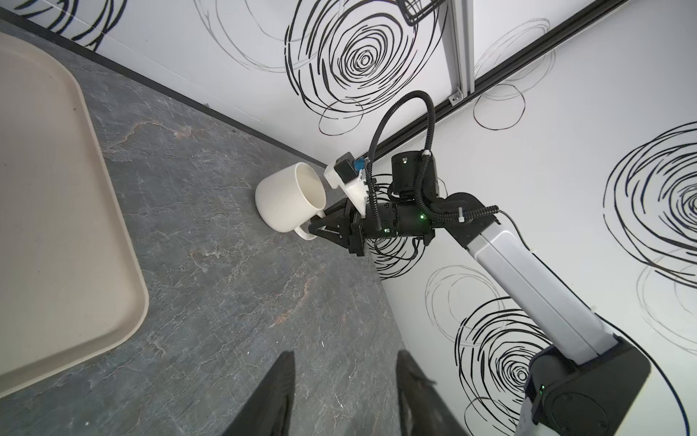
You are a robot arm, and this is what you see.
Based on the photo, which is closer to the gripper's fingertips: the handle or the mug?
mug
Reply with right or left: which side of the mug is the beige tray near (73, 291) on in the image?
left
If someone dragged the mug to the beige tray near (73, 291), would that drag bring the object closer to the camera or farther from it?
closer
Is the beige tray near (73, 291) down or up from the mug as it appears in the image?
down
